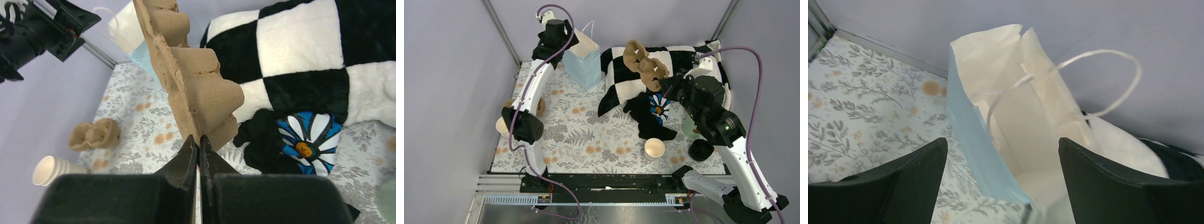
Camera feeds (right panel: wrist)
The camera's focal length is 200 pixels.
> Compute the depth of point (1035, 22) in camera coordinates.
32.0 cm
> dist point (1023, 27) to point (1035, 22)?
2.2 cm
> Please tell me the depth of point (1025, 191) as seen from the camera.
20.9 cm
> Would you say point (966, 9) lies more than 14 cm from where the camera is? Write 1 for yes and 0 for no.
1
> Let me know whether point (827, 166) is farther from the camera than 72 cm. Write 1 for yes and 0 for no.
0
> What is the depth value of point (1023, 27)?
33.3 cm
